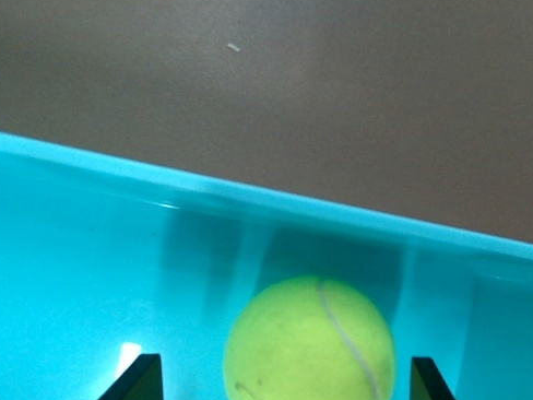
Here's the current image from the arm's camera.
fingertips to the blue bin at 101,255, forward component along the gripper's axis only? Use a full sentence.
The forward offset of the blue bin at 101,255 from the gripper's fingertips along the gripper's axis is 2.9 cm.

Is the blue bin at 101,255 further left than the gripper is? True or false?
True.

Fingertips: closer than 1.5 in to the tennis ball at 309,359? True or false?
True.

